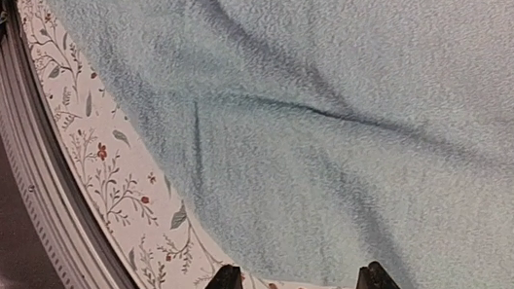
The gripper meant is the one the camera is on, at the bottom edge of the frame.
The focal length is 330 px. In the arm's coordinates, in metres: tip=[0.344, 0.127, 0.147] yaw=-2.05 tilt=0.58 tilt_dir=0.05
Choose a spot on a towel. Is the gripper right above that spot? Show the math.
Towel: pixel (347, 91)
Where the gripper would land: (361, 190)
Offset right in the picture ≈ -0.009 m
Offset up in the picture ≈ 0.071 m
Picture right, in the arm's axes = (cos(yaw), sin(yaw)) = (cos(-2.05), sin(-2.05)) = (-0.461, -0.887)
Picture up, in the arm's axes = (-sin(yaw), cos(yaw)) = (0.887, -0.461)
Move = offset right * picture right + offset up * picture up = -0.009 * (-0.461, -0.887) + 0.071 * (0.887, -0.461) = (0.067, -0.025) m
Goal = tip + move = (0.344, 0.127) + (0.067, -0.025) = (0.411, 0.102) m
Length of the move = sqrt(0.067^2 + (-0.025)^2) = 0.072 m
Lined up (within 0.02 m)? 0.072 >= 0.02, so no
